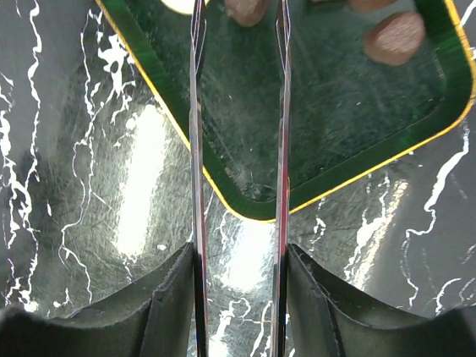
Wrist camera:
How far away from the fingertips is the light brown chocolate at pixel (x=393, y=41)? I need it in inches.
Around 6.4 inches.
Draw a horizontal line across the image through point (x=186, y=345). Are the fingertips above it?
Yes.
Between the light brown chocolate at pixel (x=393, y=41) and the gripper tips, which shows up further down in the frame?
The gripper tips.
